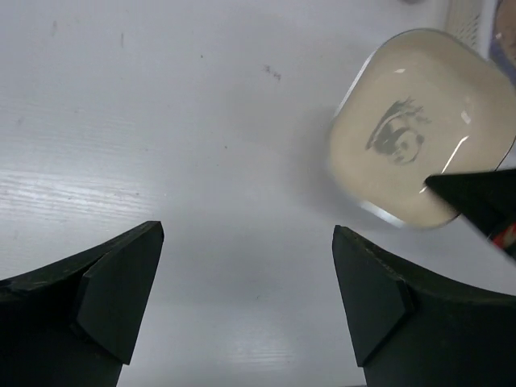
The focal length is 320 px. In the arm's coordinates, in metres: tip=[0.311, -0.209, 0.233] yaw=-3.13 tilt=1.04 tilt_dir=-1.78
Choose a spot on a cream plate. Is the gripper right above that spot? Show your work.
Cream plate: pixel (427, 109)
Spot straight below the gripper: (183, 232)
Offset right in the image ≈ 0.194 m
Offset up in the image ≈ 0.115 m
Image right, in the arm's axes = (cos(yaw), sin(yaw)) = (cos(-3.13), sin(-3.13)) = (-1.000, -0.012)
Image up, in the arm's axes = (-sin(yaw), cos(yaw)) = (0.012, -1.000)
Move = offset right × image right + offset up × image up = 0.194 × (-1.000, -0.012) + 0.115 × (0.012, -1.000) = (-0.193, -0.117) m
New position = tip + move = (0.311, -0.209) + (-0.193, -0.117) = (0.118, -0.326) m
Length of the move = √((-0.193)² + (-0.117)²) = 0.226 m
Lined up (within 0.02 m)? 0.226 ≥ 0.02, so no
